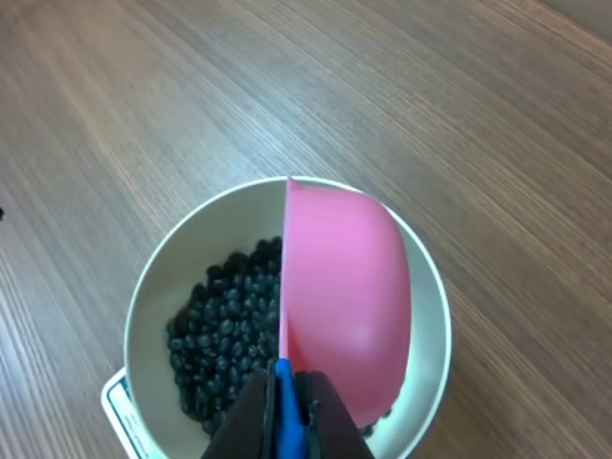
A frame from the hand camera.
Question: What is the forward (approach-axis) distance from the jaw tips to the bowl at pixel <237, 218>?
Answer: 19.8 centimeters

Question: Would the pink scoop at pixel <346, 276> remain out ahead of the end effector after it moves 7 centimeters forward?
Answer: no

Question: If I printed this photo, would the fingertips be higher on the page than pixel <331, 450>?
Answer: yes

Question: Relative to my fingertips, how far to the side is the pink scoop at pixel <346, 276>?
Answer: right: 1.4 centimeters

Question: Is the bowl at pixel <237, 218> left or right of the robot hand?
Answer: left

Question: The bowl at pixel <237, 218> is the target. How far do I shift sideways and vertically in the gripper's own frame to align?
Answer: left: 3.3 centimeters and down: 5.2 centimeters

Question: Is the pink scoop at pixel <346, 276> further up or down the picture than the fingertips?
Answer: up

